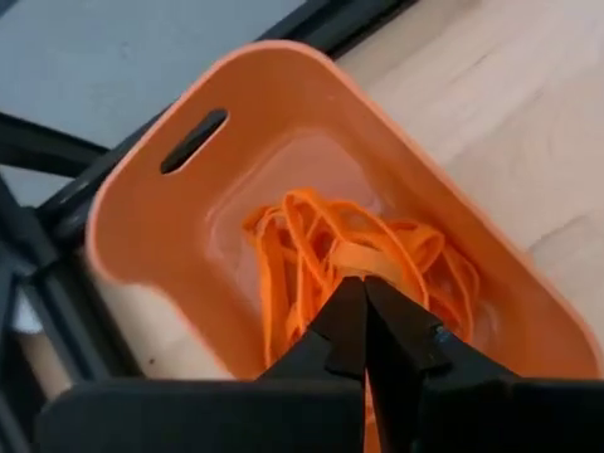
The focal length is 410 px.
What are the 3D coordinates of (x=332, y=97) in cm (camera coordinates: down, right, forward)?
(-4.5, 1.1, 14.2)

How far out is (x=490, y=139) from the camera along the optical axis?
0.163m

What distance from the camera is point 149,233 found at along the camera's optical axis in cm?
15.5

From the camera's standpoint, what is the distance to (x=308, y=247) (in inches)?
5.89

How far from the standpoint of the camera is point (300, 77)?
13.8cm

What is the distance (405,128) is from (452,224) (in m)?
0.052

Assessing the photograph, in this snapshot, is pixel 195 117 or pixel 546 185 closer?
pixel 195 117

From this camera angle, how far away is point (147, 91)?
44.17 inches

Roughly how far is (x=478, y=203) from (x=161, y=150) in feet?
0.404

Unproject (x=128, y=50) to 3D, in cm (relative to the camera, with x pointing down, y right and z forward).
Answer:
(-48.0, -47.2, 114.1)

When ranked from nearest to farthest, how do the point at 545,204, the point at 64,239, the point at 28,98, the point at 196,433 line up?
the point at 196,433, the point at 545,204, the point at 64,239, the point at 28,98

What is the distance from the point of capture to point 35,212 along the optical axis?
19.0 cm

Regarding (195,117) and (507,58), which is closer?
(195,117)

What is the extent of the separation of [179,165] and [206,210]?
0.030 metres

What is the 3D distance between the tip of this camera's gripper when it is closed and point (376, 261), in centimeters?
2.8

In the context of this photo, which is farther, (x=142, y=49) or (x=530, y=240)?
(x=142, y=49)

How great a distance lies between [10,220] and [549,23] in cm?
24.2

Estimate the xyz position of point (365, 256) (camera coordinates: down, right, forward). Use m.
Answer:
(0.010, 0.021, 0.135)

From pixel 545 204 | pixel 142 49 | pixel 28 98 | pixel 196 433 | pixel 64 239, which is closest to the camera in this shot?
pixel 196 433

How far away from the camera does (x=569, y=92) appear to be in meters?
0.156

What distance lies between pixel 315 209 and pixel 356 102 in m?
0.042

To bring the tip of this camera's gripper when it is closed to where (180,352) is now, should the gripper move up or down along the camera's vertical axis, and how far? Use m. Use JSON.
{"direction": "down", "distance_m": 0.040}

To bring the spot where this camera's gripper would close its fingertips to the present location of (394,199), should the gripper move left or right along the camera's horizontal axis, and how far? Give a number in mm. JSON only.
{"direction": "right", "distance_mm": 22}

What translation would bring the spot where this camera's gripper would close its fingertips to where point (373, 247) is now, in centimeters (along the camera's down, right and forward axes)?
(-1.3, 0.8, 3.0)

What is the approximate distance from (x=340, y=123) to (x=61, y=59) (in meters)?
1.322

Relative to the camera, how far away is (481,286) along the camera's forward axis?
6.21 inches

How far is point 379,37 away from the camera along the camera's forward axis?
17.4cm
